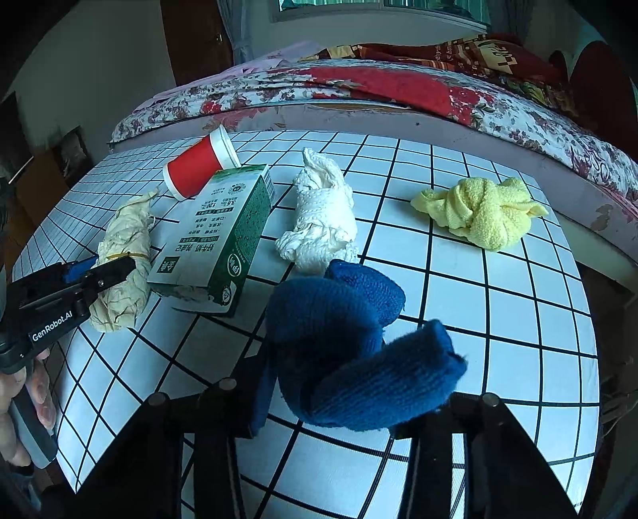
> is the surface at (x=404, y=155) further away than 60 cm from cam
No.
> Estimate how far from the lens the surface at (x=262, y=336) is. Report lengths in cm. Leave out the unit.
13.7
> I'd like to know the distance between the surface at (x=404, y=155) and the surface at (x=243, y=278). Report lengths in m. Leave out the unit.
0.234
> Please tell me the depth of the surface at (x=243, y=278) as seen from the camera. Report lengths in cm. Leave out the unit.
16.0
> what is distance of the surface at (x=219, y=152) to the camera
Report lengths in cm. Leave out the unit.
20.8
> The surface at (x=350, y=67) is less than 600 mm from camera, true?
Yes.
